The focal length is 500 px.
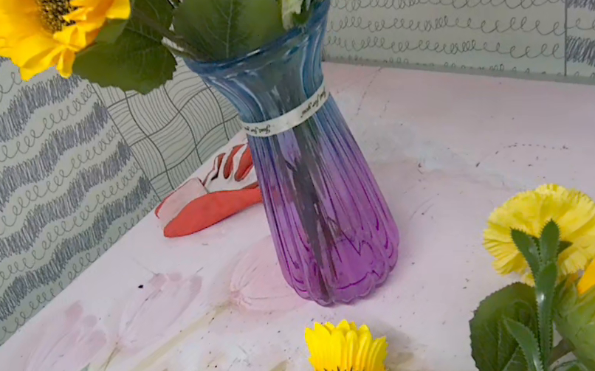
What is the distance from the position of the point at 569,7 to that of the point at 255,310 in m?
0.427

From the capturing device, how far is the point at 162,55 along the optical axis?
0.276 m

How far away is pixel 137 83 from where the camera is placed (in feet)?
0.882

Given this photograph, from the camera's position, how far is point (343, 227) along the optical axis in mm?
378

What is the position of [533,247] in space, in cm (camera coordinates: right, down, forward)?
(14.6, 3.8, 31.2)

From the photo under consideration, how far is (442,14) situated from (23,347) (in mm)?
616

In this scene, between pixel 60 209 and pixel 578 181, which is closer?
pixel 578 181

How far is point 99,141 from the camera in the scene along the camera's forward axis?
2.112 ft

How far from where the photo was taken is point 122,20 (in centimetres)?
21.1

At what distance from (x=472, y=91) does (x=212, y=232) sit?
33.3 centimetres

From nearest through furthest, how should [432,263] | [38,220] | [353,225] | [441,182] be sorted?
[353,225] → [432,263] → [441,182] → [38,220]

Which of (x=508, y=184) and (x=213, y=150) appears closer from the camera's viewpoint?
(x=508, y=184)

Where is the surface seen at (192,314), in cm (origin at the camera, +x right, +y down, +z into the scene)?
(-10.4, 12.0, 47.3)

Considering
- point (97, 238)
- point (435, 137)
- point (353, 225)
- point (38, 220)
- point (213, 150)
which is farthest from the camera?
point (213, 150)

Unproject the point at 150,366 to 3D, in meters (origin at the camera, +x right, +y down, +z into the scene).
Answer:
(-0.138, 0.158, 0.440)

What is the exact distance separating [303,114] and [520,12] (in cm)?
36.7

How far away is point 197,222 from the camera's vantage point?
22.47 inches

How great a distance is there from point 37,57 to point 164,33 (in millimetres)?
77

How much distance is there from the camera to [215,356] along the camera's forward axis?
1.390 feet

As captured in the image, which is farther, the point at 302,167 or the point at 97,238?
the point at 97,238

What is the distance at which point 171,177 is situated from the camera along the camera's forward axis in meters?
0.728

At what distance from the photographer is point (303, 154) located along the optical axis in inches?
13.73

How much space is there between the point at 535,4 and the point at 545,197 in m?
0.315
